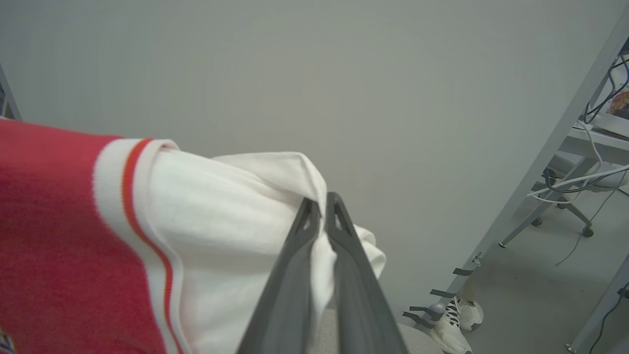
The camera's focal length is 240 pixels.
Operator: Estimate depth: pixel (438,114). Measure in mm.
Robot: It's 425 millimeters away.
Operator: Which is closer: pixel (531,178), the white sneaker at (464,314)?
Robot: The nearer one is pixel (531,178).
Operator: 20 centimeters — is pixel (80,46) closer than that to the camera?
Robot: No.
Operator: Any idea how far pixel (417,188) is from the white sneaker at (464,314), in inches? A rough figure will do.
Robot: roughly 29 inches
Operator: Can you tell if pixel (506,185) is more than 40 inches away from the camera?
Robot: No.
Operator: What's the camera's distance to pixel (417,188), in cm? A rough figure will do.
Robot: Approximately 50 centimeters.
